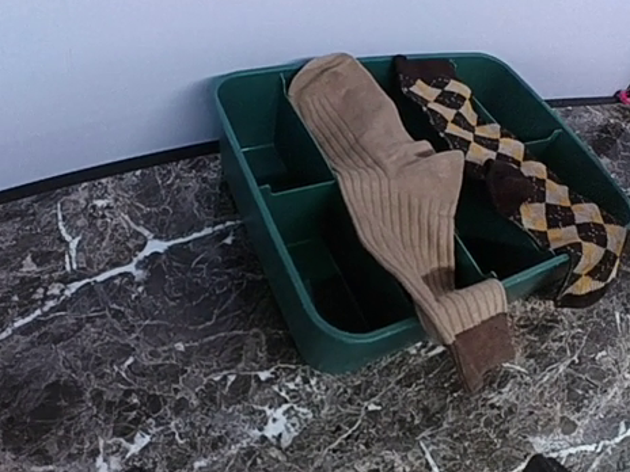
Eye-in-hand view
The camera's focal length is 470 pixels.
[request] Need depth of the surface at 205,334 from the camera. [metres] Round it. Reply in plain English.
[reply] That's 0.31 meters.
[request] Camera distance of the surface at 329,86 in metres? Round it. Reply in plain English.
[reply] Around 0.36 meters.
[request] What distance is the surface at 139,166 from the camera at in metres? Round it. Reply in plain English.
[reply] That's 0.39 meters.
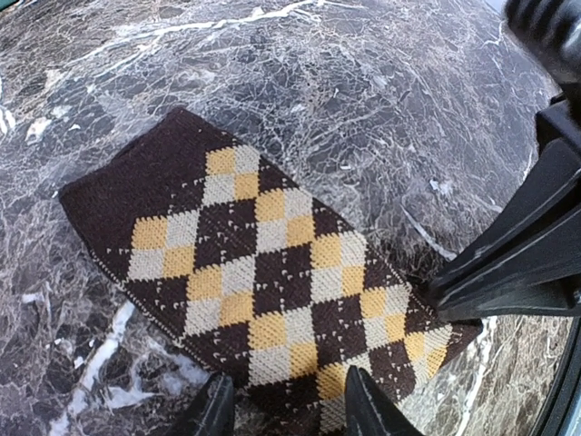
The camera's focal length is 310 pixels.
[request] Need depth of the surface at 520,98 from the camera. [metres] Round it. Reply in plain English.
[reply] That's 0.25 meters.
[request] Camera distance of the surface at 370,57 in metres? Round it. Reply in plain English.
[reply] Around 0.19 meters.
[request] What distance is the surface at 379,156 from the camera at in metres? Round it. Reply in plain English.
[reply] That's 0.16 meters.
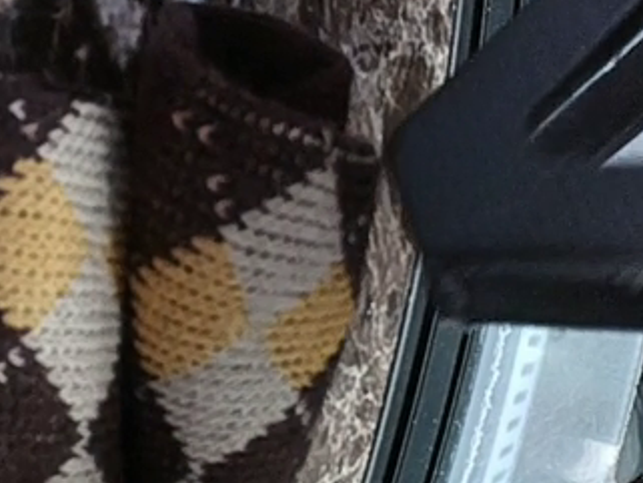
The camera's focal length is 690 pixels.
[request] Need depth of the surface at 381,9 from the camera. [metres] Round it. Reply in plain English.
[reply] That's 0.14 meters.
[request] Camera distance of the surface at 79,447 in metres? Round it. Reply in plain English.
[reply] Around 0.07 meters.
[request] What distance is the surface at 535,207 from the camera at in metres? Round it. Reply in plain English.
[reply] That's 0.07 meters.
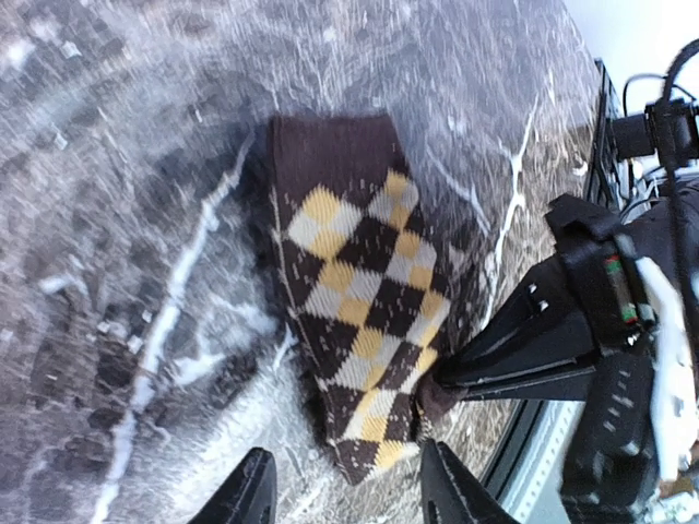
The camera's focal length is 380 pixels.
[request] Need depth of the surface at 45,180 from the camera. [metres] Round it. Reply in plain English.
[reply] That's 0.09 meters.
[request] Camera distance of the surface at 427,90 in metres? Round it. Reply in plain English.
[reply] Around 0.19 meters.
[request] What distance is the surface at 469,393 from the camera at in metres? Round it. Reply in plain English.
[reply] That's 0.17 meters.
